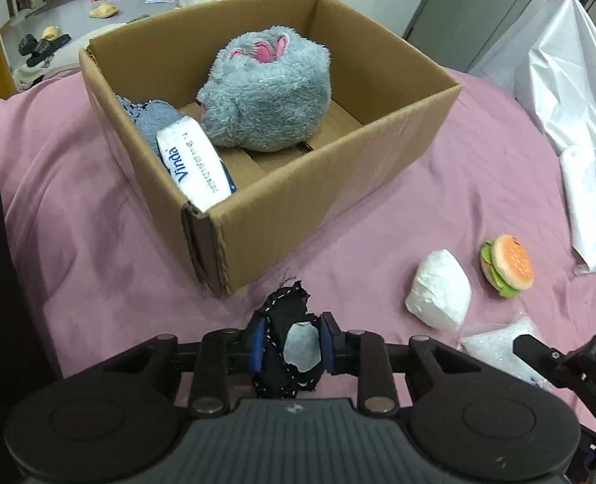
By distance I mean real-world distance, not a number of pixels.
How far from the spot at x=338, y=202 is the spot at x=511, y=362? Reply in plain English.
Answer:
roughly 15.9 cm
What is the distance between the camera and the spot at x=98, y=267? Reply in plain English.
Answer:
I'd estimate 14.9 cm.
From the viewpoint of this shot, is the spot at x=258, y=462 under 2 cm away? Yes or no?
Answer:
no
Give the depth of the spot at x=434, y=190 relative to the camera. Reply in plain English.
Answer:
Depth: 23.4 cm.
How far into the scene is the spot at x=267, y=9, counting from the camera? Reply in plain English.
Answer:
About 17.6 cm from the camera.
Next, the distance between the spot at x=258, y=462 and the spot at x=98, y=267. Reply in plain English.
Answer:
Approximately 15.9 cm.
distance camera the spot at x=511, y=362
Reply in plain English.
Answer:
Close to 14.6 cm.
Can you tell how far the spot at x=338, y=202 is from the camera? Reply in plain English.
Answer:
Somewhere near 15.6 cm.
